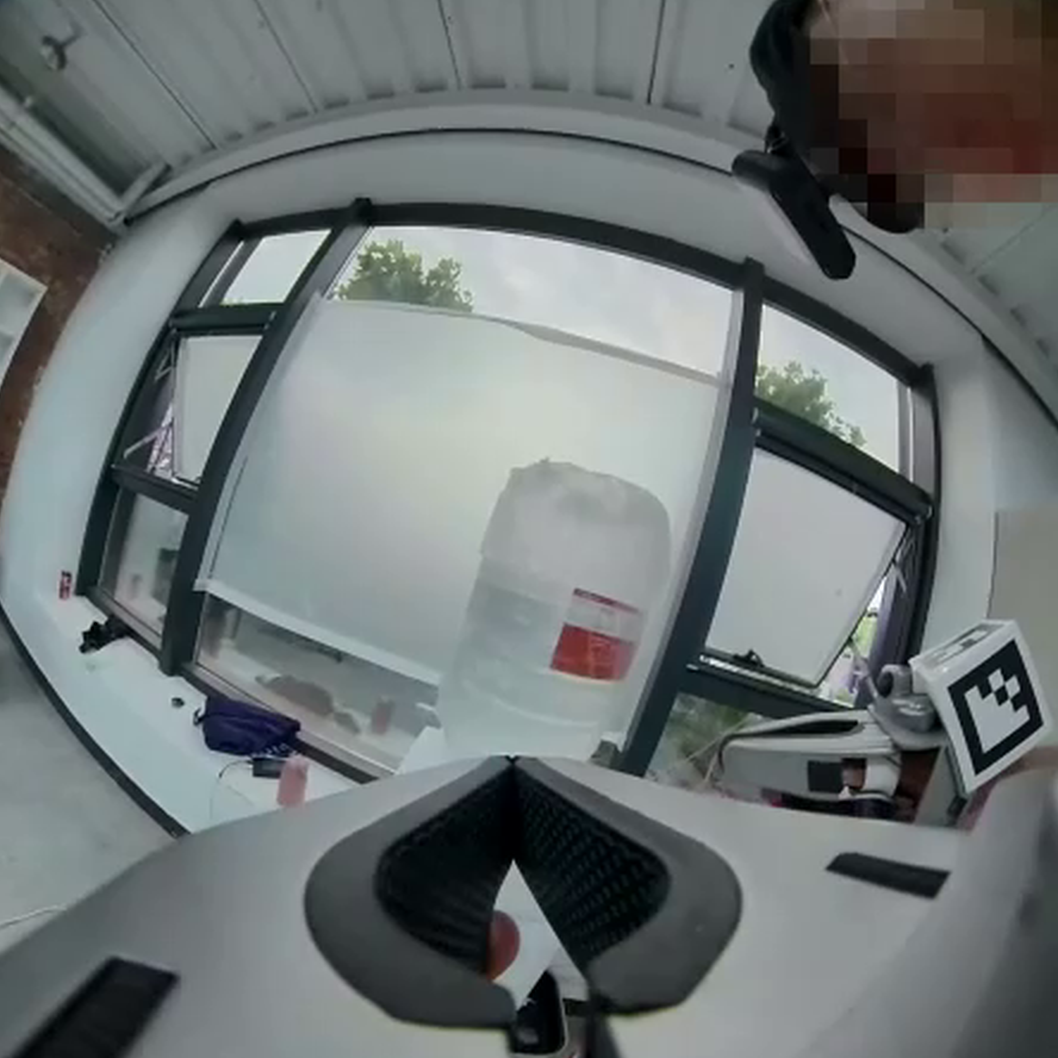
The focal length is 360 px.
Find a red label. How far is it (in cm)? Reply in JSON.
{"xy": [594, 646], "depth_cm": 41.3}
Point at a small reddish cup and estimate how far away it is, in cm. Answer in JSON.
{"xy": [294, 778], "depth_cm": 78.2}
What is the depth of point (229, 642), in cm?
116.0
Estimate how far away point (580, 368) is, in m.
1.060
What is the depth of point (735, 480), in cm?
92.7
